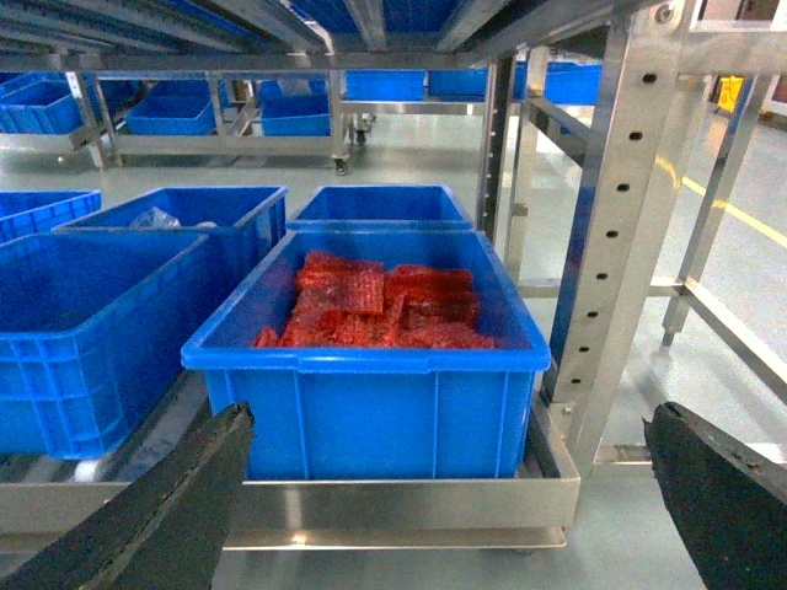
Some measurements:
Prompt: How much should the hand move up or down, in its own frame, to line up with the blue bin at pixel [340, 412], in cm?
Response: 26.3 cm down.

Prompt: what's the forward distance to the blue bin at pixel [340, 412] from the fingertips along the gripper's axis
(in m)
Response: ~0.290 m.

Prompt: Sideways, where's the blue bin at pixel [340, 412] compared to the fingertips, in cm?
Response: 7.4 cm left.

